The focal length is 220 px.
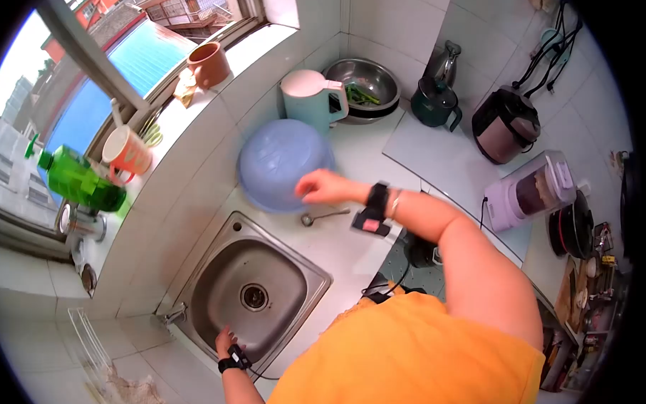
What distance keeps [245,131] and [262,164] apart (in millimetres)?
158

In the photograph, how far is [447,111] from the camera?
74.4cm

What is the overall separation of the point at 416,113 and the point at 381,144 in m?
0.215

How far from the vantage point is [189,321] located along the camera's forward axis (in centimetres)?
57.5

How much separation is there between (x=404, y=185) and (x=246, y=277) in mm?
676

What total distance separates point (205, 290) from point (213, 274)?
7.8 centimetres

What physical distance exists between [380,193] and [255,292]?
635 mm

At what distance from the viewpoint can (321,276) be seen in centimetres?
62.9

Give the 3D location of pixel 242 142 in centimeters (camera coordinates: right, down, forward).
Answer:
(-23.8, -18.1, 60.5)

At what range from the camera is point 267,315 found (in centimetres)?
72.5

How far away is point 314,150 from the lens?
558mm

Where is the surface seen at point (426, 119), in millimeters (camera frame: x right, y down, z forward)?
(416, -326, 755)

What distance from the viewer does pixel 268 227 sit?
681 mm

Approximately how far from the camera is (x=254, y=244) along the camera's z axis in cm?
80.7

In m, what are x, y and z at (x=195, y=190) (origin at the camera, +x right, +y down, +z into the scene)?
(-0.349, -0.033, 0.530)

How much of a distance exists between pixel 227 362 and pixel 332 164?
0.618 metres

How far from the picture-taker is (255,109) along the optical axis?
59.1 centimetres

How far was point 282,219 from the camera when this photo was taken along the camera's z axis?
68.4 cm
